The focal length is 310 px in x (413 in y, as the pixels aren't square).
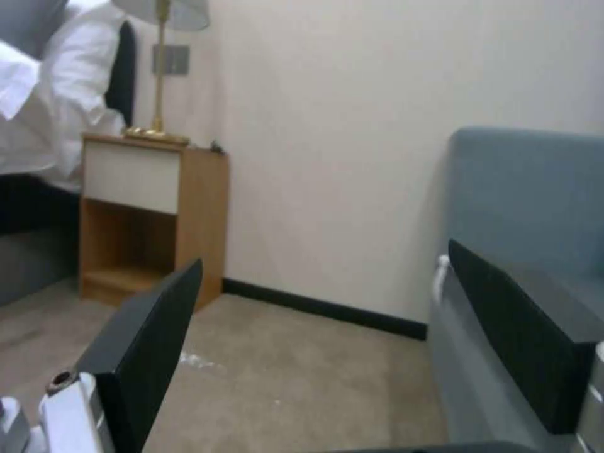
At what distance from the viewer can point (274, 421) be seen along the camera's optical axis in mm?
676

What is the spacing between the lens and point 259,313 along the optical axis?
45.86 inches

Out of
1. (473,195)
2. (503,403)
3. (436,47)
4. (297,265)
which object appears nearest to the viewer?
(503,403)

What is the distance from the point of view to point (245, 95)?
4.055 ft

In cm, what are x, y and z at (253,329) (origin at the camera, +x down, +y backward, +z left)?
(27.5, -104.7, 16.6)

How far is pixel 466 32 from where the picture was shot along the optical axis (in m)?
1.029

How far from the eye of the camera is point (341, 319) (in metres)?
1.202

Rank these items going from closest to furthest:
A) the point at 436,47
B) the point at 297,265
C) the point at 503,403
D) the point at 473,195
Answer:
the point at 503,403
the point at 473,195
the point at 436,47
the point at 297,265

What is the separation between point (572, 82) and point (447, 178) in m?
0.449

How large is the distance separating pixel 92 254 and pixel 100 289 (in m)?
0.105

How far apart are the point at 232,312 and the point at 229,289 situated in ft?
0.539

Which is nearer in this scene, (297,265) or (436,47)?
(436,47)

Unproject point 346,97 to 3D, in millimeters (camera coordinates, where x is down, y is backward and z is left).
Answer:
(-346, -1142, -163)

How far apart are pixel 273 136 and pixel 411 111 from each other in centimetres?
51.6

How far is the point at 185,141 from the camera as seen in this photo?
3.647 feet

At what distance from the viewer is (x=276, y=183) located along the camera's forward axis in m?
1.229

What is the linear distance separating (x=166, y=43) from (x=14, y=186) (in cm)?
68.1

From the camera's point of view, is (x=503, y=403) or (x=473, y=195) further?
(x=473, y=195)

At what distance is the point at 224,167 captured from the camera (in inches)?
47.75

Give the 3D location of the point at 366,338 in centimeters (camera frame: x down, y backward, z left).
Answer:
(30.9, -109.0, -22.7)

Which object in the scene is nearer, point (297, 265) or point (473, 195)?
point (473, 195)

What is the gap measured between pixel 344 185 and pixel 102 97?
0.987 meters

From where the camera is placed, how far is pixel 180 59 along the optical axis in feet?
4.229
